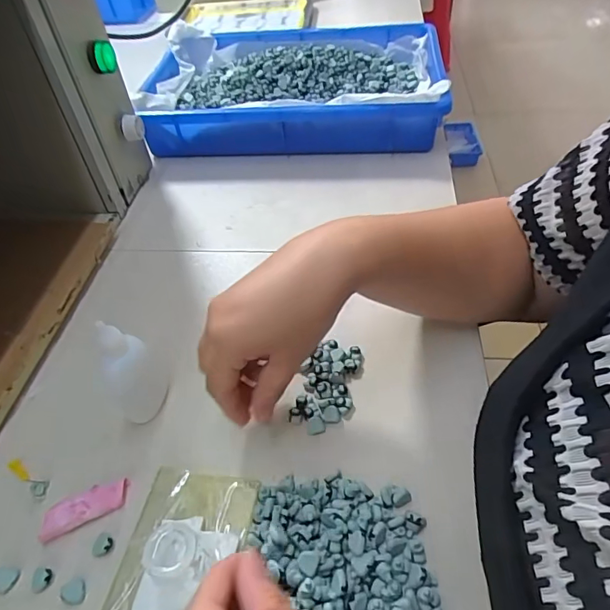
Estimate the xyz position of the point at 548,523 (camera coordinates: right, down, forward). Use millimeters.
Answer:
(100, 90, 194)

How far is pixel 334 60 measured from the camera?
659 millimetres

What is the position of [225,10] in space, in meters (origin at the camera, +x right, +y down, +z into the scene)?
(-0.158, -0.585, 0.936)

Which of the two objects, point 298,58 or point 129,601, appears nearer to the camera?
point 129,601

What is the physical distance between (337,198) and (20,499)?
390 mm

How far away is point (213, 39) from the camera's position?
66.9 cm

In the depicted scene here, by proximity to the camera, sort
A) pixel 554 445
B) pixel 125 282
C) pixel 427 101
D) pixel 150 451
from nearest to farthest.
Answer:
pixel 554 445 < pixel 150 451 < pixel 125 282 < pixel 427 101

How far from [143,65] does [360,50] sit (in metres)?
0.34

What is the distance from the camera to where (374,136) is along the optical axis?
0.54 m

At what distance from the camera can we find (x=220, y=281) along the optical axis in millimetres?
427

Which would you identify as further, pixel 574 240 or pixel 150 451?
pixel 150 451

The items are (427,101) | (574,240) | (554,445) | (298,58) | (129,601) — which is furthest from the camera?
(298,58)

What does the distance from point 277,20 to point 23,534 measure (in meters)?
0.92

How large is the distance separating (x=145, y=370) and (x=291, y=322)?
12.0 cm

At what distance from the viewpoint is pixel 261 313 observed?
0.26 metres

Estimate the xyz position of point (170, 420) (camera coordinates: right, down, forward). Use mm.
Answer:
(-95, 82, 335)

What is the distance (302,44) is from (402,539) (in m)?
0.64

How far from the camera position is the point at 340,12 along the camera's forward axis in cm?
98.7

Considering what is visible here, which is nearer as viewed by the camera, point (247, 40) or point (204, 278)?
point (204, 278)

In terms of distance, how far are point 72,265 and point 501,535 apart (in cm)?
41.7

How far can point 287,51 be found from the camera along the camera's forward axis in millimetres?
659

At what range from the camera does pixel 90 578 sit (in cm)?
27.3

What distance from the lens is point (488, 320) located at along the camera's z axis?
1.216ft
